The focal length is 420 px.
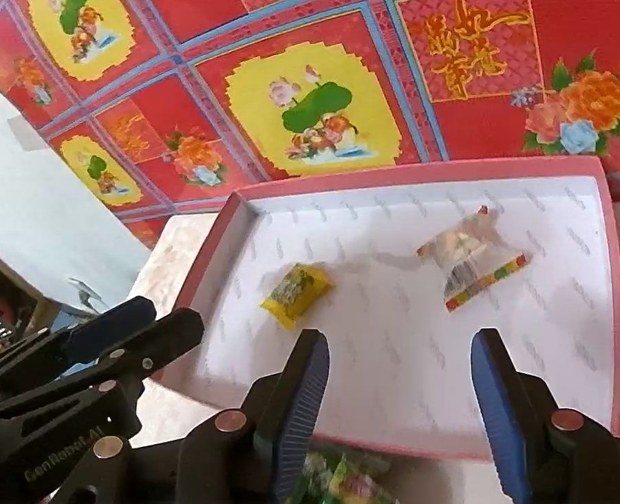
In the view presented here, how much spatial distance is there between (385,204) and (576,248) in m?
0.139

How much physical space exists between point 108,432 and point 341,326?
6.50 inches

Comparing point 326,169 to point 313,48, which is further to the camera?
point 326,169

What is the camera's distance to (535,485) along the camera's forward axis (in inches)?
2.29

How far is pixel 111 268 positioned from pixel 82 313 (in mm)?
867

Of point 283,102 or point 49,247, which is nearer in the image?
point 283,102

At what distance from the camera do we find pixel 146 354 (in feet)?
0.539

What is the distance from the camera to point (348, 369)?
0.787 feet

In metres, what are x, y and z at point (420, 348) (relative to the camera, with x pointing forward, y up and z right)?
(0.225, -0.054, 0.060)

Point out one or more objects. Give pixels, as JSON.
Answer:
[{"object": "clear rainbow-edged candy packet", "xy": [471, 268]}]

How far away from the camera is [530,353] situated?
7.51 inches

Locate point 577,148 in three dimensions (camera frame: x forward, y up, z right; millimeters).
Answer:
(203, 60, 152)

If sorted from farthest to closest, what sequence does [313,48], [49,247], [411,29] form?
[49,247], [313,48], [411,29]

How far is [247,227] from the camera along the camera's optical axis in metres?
0.361

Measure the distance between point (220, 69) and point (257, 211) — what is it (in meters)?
0.135

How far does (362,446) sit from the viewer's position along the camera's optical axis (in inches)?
7.02

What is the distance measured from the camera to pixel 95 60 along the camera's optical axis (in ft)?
0.933

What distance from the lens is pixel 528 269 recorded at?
217mm
